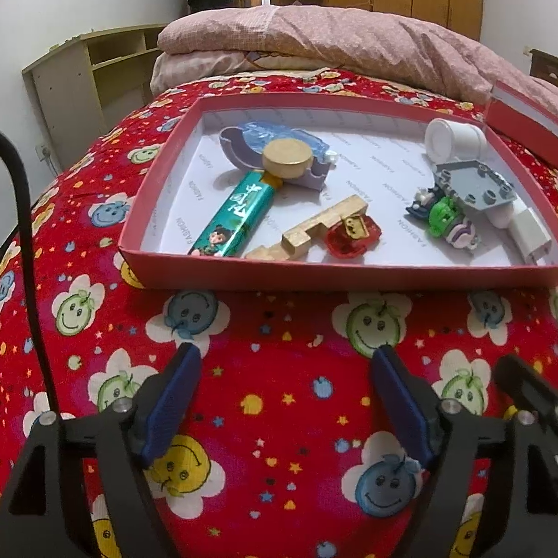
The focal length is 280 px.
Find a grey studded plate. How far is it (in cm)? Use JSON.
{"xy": [476, 186], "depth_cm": 15.0}
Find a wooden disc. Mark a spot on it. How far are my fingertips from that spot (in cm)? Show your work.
Where the fingertips would meet: at (284, 347), depth: about 13.1 cm
Wooden disc: at (287, 158), depth: about 15.6 cm
Ahead = object depth - fingertip depth = 15.6 - 13.1 = 2.5 cm
Right of the fingertips: about 0.2 cm
Down from the fingertips: about -10.3 cm
Total distance = sqrt(ahead^2 + right^2 + down^2) = sqrt(2.5^2 + 0.2^2 + (-10.3)^2) = 10.6 cm
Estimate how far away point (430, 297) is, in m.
0.13
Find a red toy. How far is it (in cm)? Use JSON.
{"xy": [354, 236], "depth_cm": 13.5}
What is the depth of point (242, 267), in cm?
10.9
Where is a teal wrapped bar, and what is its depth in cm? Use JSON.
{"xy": [237, 218], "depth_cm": 14.5}
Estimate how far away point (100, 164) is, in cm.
20.2
